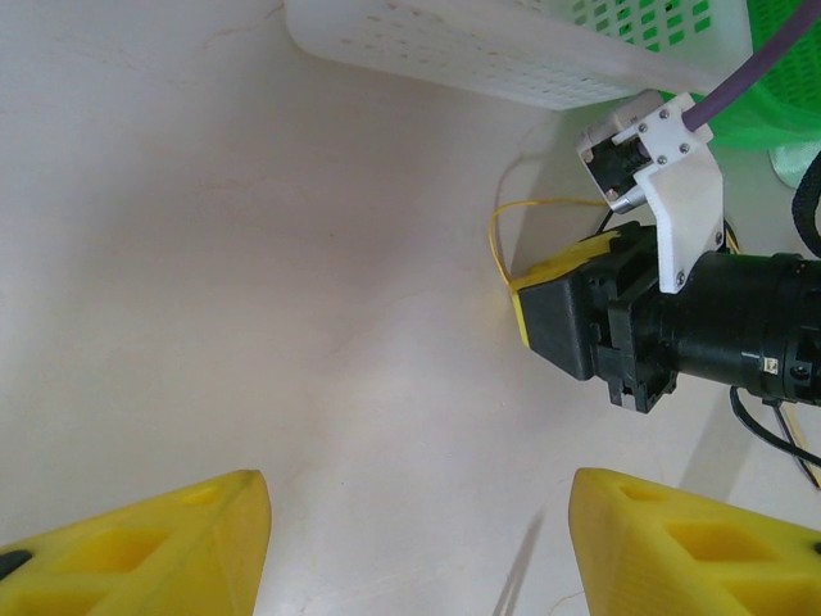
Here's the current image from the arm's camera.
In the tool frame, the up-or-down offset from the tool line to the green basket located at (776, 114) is 4.6 cm up.
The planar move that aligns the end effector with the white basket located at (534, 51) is 4.6 cm to the right and 7.7 cm up.
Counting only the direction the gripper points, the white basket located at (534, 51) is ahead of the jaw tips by 15.3 cm.
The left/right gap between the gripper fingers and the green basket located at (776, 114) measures 21.4 cm to the right.
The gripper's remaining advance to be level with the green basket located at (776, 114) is 25.0 cm.
